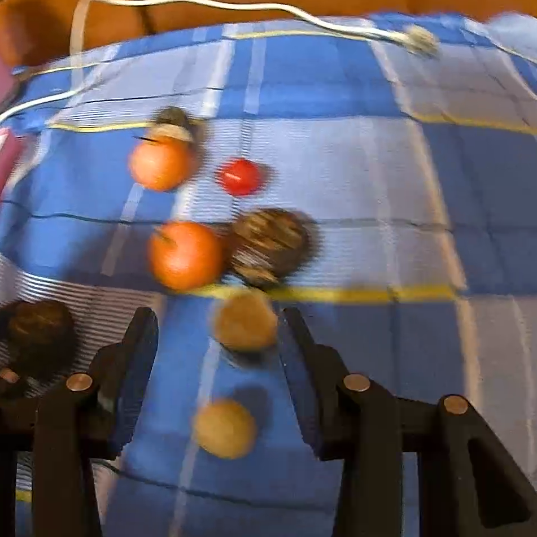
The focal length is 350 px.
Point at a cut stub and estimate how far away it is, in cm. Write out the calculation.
Pixel: (244, 319)
Opposite edges: (220, 344), (275, 312)
Size in the image = √((275 - 220)² + (344 - 312)²) = 64 px
Real size ≈ 2.8 cm
Depth = focal length · real size / size in the image = 350 · 2.8 / 64 = 15.3 cm
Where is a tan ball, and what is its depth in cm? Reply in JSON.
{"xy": [225, 428], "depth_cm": 12.6}
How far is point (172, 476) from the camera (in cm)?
12.9
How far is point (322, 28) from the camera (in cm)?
34.9
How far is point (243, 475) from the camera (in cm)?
12.5
